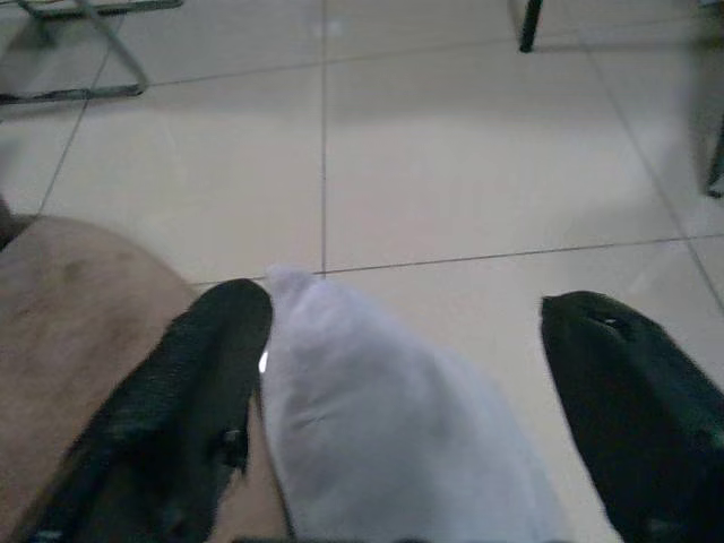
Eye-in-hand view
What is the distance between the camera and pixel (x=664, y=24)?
Approximately 36.3 inches.
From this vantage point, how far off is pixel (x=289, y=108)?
Approximately 36.1 inches.
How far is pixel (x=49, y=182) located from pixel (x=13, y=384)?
Approximately 31.3 inches.
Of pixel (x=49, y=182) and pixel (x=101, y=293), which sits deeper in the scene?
Pixel (x=49, y=182).
